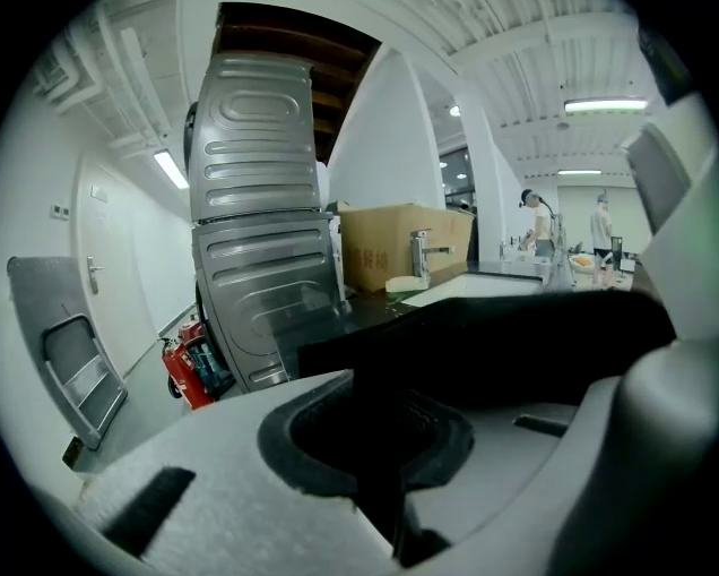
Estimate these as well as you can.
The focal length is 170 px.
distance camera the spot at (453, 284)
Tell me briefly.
22.3 inches.
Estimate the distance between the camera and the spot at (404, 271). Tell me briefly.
Maybe 26.8 inches.
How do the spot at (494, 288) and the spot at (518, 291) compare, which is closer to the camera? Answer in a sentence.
The spot at (518, 291) is closer.
